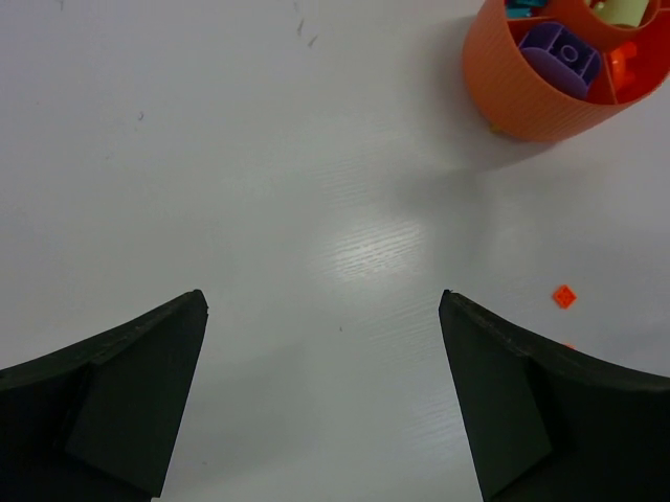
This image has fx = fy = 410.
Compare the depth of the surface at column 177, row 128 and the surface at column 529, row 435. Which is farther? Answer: The surface at column 177, row 128.
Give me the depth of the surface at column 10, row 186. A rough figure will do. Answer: 32 cm.
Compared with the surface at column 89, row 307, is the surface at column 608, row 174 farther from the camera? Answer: Yes.
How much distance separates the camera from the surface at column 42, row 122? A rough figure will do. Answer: 33 cm.
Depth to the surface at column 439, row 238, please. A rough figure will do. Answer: 36 cm.
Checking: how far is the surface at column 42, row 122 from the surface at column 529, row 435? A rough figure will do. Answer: 40 cm.
